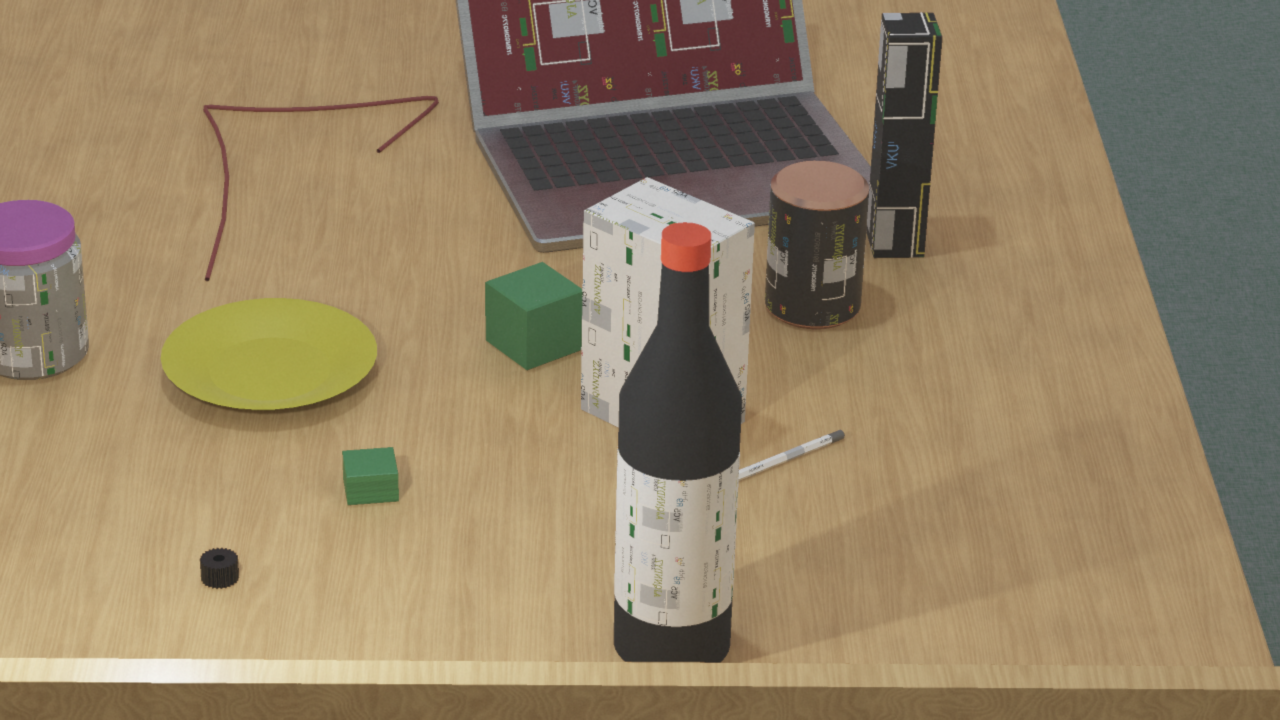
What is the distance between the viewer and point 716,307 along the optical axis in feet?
6.884

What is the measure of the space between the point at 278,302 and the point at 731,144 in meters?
0.451

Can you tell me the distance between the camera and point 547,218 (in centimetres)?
241.3

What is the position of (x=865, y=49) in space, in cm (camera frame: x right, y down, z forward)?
(20.3, -28.0, 272.2)

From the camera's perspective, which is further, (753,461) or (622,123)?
(622,123)

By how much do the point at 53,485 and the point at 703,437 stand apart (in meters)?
0.517

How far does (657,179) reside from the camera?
2.474 meters

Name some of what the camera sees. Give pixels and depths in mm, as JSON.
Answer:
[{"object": "box", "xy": [903, 134], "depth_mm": 2337}, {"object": "plate", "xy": [268, 353], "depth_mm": 2241}]

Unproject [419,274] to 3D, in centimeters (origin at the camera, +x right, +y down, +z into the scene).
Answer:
(-17.2, -6.7, 235.5)

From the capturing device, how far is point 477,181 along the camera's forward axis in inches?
97.99

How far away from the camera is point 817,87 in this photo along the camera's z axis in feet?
8.706

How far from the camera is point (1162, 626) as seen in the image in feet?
6.504

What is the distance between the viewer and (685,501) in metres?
1.853

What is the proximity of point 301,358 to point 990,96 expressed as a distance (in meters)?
0.729

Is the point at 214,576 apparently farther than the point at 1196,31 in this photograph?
No

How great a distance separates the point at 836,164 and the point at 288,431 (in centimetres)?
46.7

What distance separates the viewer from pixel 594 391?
217.4 cm

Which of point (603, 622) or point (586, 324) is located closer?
point (603, 622)
